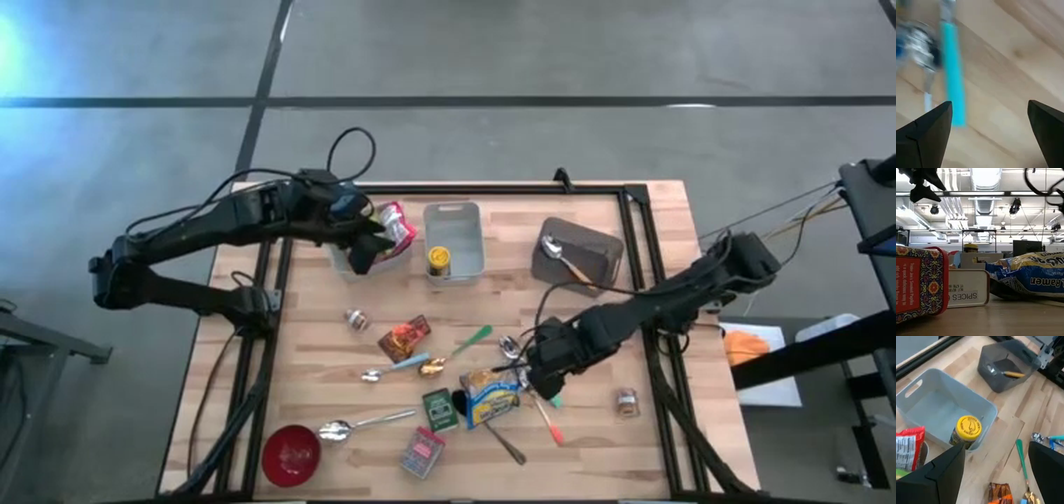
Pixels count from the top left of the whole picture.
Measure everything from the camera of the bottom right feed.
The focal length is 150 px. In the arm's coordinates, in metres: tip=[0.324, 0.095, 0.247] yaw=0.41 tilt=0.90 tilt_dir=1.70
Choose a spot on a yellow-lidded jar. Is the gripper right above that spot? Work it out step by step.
Yellow-lidded jar: pixel (968, 427)
Spot straight below the gripper: (950, 485)
Gap right in the picture ≈ 0.011 m
Gap up in the picture ≈ 0.091 m
Picture right, in the arm's axes = (cos(yaw), sin(yaw)) = (cos(0.41), sin(0.41)) = (0.917, 0.399)
Picture up, in the arm's axes = (-sin(yaw), cos(yaw)) = (-0.399, 0.917)
Move = gap right × picture right + gap up × picture up = 0.011 × (0.917, 0.399) + 0.091 × (-0.399, 0.917) = (-0.026, 0.088) m
New position = tip + move = (0.324, 0.095) + (-0.026, 0.088) = (0.298, 0.183) m
Length of the move = √((-0.026)² + 0.088²) = 0.092 m
Lined up (within 0.02 m)? 0.092 ≥ 0.02, so no
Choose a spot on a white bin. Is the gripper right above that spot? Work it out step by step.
White bin: pixel (943, 406)
Spot straight below the gripper: (950, 485)
Gap right in the picture ≈ -0.039 m
Gap up in the picture ≈ 0.197 m
Picture right, in the arm's axes = (cos(yaw), sin(yaw)) = (cos(0.41), sin(0.41)) = (0.917, 0.399)
Picture up, in the arm's axes = (-sin(yaw), cos(yaw)) = (-0.399, 0.917)
Move = gap right × picture right + gap up × picture up = -0.039 × (0.917, 0.399) + 0.197 × (-0.399, 0.917) = (-0.114, 0.165) m
New position = tip + move = (0.324, 0.095) + (-0.114, 0.165) = (0.210, 0.260) m
Length of the move = √((-0.114)² + 0.165²) = 0.201 m
Lined up (within 0.02 m)? 0.201 ≥ 0.02, so no
